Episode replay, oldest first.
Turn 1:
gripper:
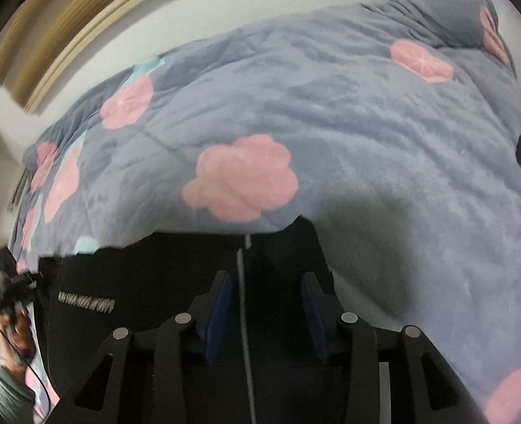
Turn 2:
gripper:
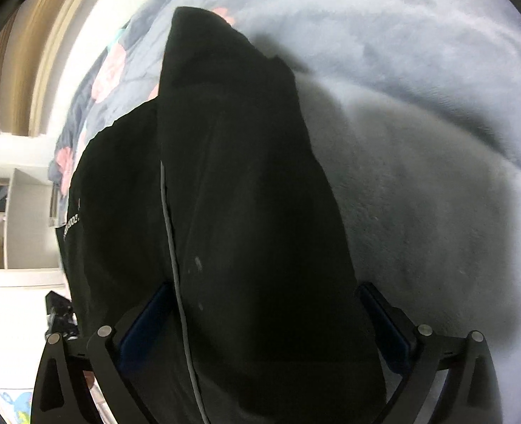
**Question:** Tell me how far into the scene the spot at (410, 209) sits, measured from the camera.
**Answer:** about 83 mm

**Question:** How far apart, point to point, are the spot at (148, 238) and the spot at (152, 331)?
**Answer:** about 58 mm

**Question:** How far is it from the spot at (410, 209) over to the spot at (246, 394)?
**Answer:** about 107 mm

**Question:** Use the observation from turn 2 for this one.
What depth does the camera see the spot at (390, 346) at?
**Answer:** about 64 mm

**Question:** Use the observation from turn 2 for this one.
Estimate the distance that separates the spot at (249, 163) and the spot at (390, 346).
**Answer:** about 96 mm

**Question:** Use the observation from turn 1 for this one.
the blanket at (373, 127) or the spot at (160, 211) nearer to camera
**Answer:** the blanket at (373, 127)

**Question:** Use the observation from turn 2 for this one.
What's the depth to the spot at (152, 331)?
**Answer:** about 82 mm

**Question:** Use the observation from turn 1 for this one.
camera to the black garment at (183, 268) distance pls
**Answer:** about 178 mm

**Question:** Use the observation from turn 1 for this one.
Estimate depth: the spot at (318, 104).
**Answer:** about 267 mm

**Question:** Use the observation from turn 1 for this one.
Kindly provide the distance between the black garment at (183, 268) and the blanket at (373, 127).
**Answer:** about 263 mm

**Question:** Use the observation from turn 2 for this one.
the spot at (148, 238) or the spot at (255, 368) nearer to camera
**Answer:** the spot at (255, 368)

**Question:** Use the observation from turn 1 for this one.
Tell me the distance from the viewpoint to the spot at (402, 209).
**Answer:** about 192 mm

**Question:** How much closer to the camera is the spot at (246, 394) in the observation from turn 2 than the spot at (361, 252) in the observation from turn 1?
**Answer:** 125 mm

